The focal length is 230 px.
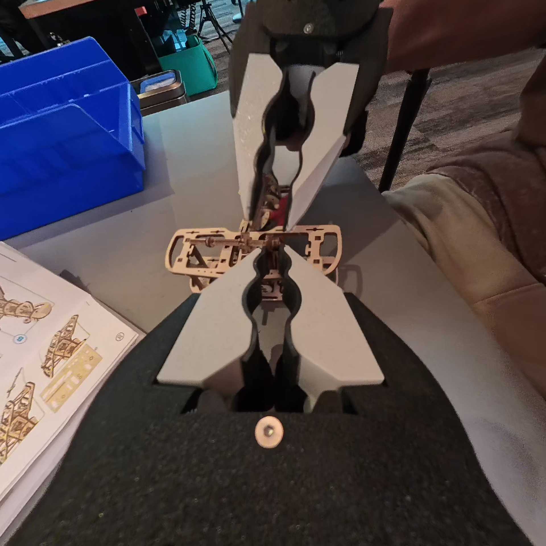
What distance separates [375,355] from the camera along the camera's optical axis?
0.07 metres

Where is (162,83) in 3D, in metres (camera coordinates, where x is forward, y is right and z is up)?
(1.122, -0.541, 0.927)

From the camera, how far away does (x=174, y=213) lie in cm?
26.2

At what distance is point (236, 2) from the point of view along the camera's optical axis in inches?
114.13

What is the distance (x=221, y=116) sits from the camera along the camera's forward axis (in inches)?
14.03

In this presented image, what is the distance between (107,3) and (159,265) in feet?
4.97

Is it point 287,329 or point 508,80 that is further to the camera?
point 508,80

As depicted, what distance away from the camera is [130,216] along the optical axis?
27.1 cm

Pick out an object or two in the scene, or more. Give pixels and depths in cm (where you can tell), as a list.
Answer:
- counter [124,265]: 23.5 cm
- wooden model [253,251]
- blue bin [64,132]: 21.1 cm

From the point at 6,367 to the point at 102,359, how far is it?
9.6 cm

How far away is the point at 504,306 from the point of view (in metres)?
0.18

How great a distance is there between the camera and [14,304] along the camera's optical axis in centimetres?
19.1

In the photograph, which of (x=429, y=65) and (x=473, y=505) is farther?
(x=429, y=65)

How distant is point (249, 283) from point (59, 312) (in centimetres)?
21.3

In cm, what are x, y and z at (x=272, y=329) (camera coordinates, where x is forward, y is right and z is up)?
(18.0, 0.0, -4.4)

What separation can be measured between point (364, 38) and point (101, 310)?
0.863ft

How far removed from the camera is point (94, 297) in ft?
0.72

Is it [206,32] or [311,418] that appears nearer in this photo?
[311,418]
